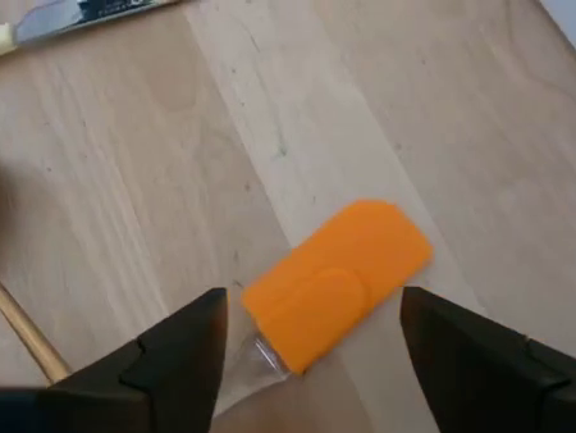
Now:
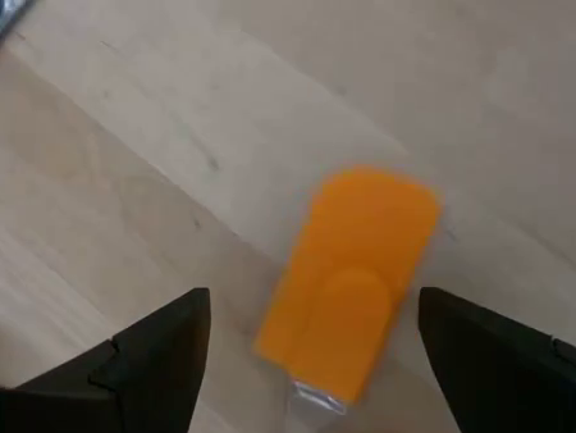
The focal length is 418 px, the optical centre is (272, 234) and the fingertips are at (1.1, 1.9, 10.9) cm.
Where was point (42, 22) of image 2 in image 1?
[218, 7]
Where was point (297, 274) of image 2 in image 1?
[297, 259]
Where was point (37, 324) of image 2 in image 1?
[80, 201]
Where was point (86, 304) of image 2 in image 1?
[128, 204]
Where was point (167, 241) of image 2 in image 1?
[217, 190]
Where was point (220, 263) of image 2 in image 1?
[248, 224]
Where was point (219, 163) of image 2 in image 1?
[287, 152]
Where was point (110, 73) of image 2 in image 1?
[244, 59]
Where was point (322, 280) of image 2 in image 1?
[317, 271]
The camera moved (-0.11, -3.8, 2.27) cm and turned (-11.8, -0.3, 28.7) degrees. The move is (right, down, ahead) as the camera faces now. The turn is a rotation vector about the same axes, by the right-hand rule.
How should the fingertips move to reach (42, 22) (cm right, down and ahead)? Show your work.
Match in image 1: (218, 7)
Lens distortion: small
With the camera's turn undone = (218, 7) rotated by (11.8, 0.3, -28.7) degrees = (74, -51)
Shift in y = -51 - 22 = -73 px
Pixels from centre = -51 - 234 = -285 px
Depth = (focal length * move down - pixels from centre * move ahead) / shift = (418 * (-3.8) - (-285) * 2.27) / (-73) = (-1588.4 - (-646.95)) / (-73) = -941.45 / (-73) = 12.9 cm
Right of the camera = (x - centre x) * depth / focal length = (42 - 272) * 12.9 / 418 = -7.1 cm
Down from the camera = (y - centre y) * depth / focal length = (22 - 234) * 12.9 / 418 = -6.5 cm
Offset = (right, down, depth) - fingertips = (-7.1, -6.5, 12.9) - (1.1, 1.9, 10.9) = (-8.2, -8.4, 2.0) cm
If I closed now, would that point be between the fingertips? no
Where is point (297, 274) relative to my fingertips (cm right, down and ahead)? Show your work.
Match in image 1: (297, 259)
Lens distortion: small
With the camera's turn undone = (297, 259) rotated by (11.8, 0.3, -28.7) degrees = (287, 160)
Shift in y = 160 - 274 = -114 px
Pixels from centre = 160 - 234 = -74 px
Depth = (focal length * move down - pixels from centre * move ahead) / shift = (418 * (-3.8) - (-74) * 2.27) / (-114) = (-1588.4 - (-167.98)) / (-114) = -1420.42 / (-114) = 12.5 cm
Right of the camera = (x - centre x) * depth / focal length = (297 - 272) * 12.5 / 418 = 0.7 cm
Down from the camera = (y - centre y) * depth / focal length = (274 - 234) * 12.5 / 418 = 1.2 cm
Offset = (right, down, depth) - fingertips = (0.7, 1.2, 12.5) - (1.1, 1.9, 10.9) = (-0.4, -0.7, 1.6) cm
If I closed now, would that point be between the fingertips? no
